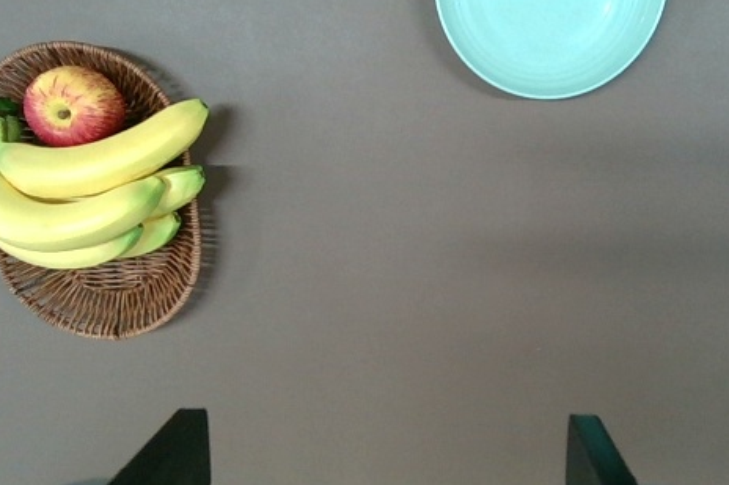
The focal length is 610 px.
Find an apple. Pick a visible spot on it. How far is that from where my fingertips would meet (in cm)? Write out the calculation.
Where the fingertips would meet: pixel (389, 448), depth ≈ 16.4 cm
Apple: pixel (71, 105), depth ≈ 50.1 cm
Forward = object depth − fingertip depth = 50.1 − 16.4 = 33.7 cm
Right of the fingertips ≈ -28.5 cm
Down from the fingertips ≈ -15.6 cm
Straight-line distance = √(forward² + right² + down²) = √(33.7² + (-28.5)² + (-15.6)²) = 46.8 cm
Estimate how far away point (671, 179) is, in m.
0.576
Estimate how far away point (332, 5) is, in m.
0.546
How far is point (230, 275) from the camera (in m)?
0.606
